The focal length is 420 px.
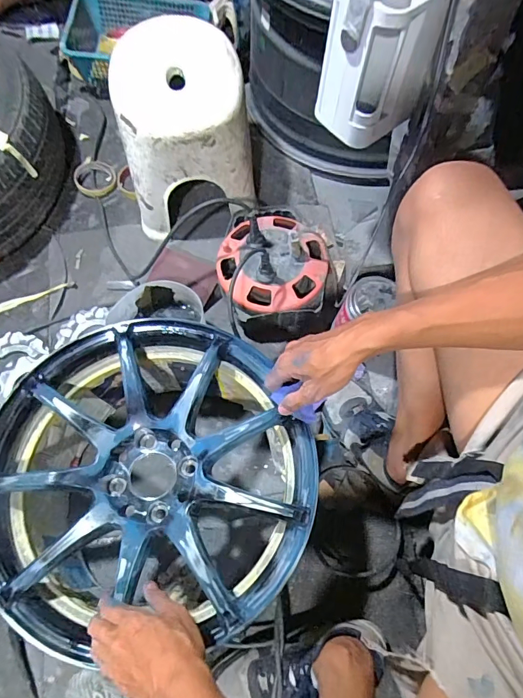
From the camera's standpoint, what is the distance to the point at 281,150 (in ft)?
3.215

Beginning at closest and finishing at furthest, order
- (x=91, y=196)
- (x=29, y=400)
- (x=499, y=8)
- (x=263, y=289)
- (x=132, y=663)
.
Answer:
(x=132, y=663) < (x=499, y=8) < (x=29, y=400) < (x=263, y=289) < (x=91, y=196)

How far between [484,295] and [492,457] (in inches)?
6.70

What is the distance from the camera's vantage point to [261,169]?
97.2 cm

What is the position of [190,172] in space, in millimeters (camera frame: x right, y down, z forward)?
(-122, -296, 774)

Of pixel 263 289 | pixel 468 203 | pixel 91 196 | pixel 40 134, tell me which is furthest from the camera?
pixel 91 196

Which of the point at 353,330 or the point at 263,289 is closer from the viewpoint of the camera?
the point at 353,330

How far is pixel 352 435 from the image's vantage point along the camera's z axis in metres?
0.675

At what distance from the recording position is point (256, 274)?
771mm

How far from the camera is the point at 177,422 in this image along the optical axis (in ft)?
1.817

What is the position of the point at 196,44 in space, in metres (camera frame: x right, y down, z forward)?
(-0.108, -0.500, 0.779)

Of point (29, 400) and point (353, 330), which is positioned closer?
point (353, 330)

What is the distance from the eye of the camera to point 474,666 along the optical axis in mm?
332

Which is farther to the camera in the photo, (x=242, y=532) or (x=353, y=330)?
(x=242, y=532)

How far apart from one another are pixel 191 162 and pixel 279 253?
20.7cm

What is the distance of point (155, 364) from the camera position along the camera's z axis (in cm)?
65.3

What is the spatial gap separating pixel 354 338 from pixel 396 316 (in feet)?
0.148

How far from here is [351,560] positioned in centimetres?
62.5

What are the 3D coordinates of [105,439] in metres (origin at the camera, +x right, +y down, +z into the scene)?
(-0.208, 0.124, 0.546)

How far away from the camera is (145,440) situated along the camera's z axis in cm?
57.7

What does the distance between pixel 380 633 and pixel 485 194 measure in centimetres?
59.1

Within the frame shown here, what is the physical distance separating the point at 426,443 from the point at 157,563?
0.455m

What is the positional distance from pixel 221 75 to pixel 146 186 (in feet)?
0.716
